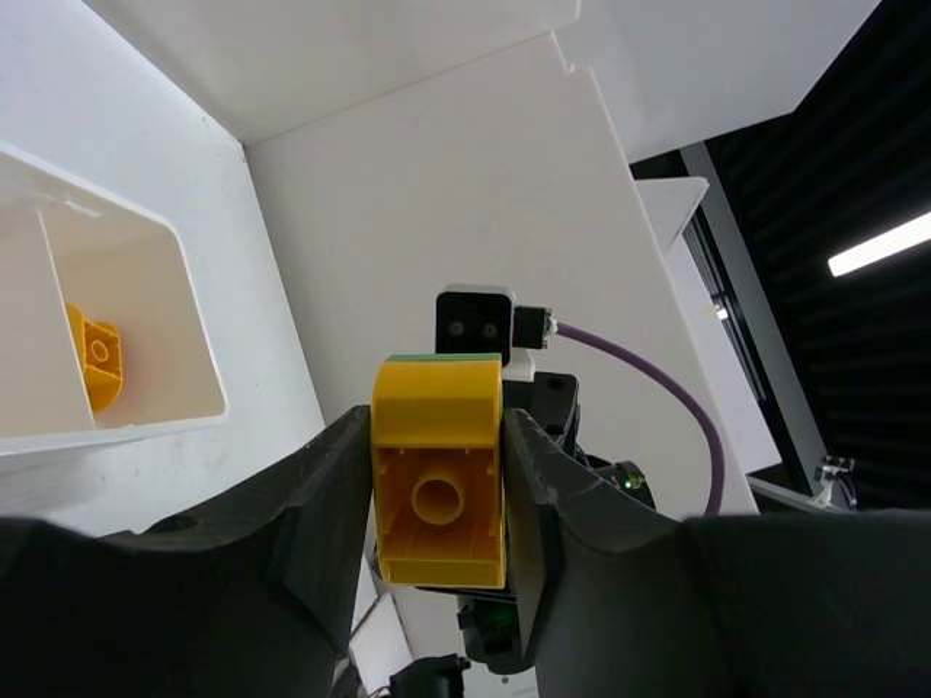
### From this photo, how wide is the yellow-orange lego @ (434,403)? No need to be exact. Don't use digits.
Twenty-nine millimetres

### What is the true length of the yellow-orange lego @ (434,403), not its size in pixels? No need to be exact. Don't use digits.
Fifty-six millimetres

